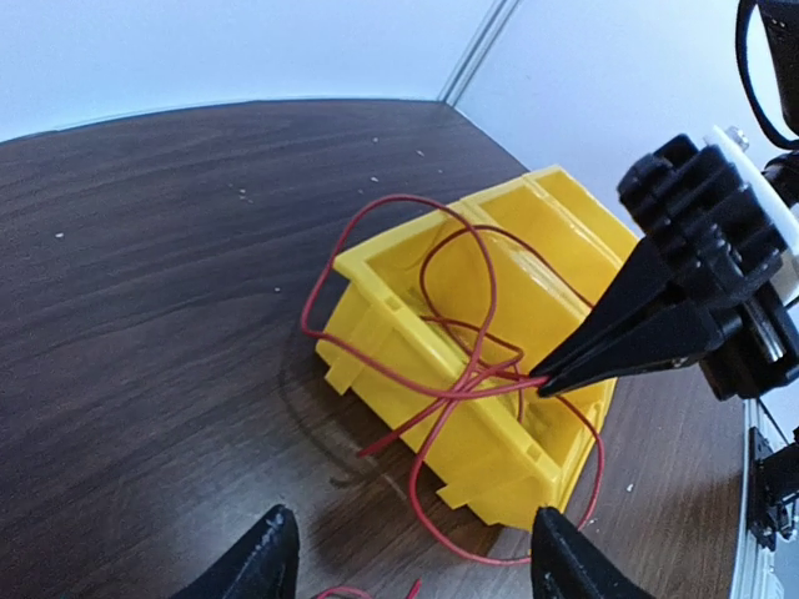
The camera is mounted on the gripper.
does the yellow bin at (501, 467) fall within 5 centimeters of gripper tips nope
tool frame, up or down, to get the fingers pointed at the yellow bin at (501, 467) down
